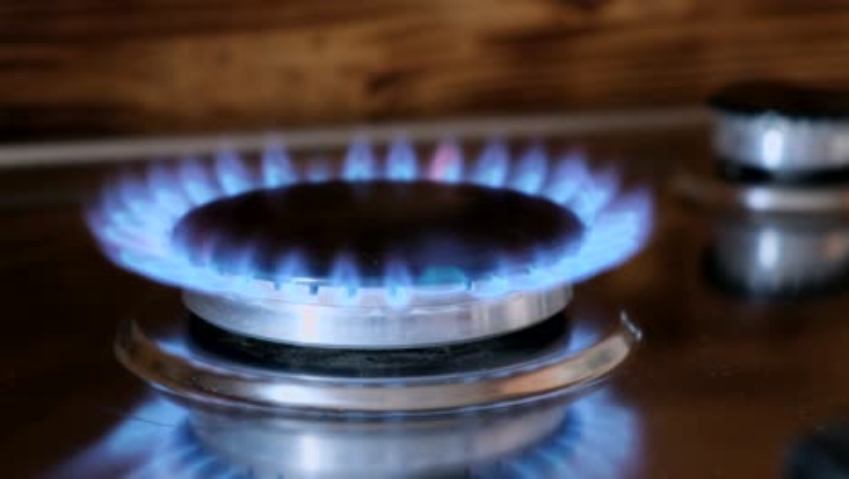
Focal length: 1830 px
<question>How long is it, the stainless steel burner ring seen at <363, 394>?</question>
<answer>about 0.113 metres</answer>
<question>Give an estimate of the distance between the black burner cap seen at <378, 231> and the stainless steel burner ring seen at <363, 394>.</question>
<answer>about 0.045 metres</answer>
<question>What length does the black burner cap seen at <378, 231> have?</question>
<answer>about 0.098 metres</answer>
